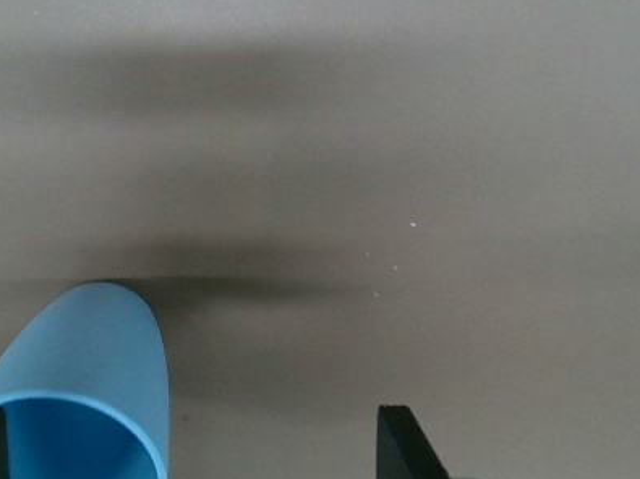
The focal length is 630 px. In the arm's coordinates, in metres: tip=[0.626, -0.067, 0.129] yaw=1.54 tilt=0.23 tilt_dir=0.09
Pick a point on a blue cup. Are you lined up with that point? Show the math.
Blue cup: pixel (78, 384)
Spot straight below the gripper: (202, 221)
Error right in the image ≈ -0.042 m
Error up in the image ≈ -0.023 m
Image right, in the arm's axes = (cos(yaw), sin(yaw)) = (cos(1.54), sin(1.54)) = (0.031, 1.000)
Image up, in the arm's axes = (-sin(yaw), cos(yaw)) = (-1.000, 0.031)
Move = error right × image right + error up × image up = -0.042 × (0.031, 1.000) + (-0.023) × (-1.000, 0.031) = (0.022, -0.043) m
Goal = tip + move = (0.626, -0.067) + (0.022, -0.043) = (0.648, -0.110) m
Distance to move = √(0.022² + (-0.043)²) = 0.048 m
Lined up (within 0.02 m)? 0.048 ≥ 0.02, so no
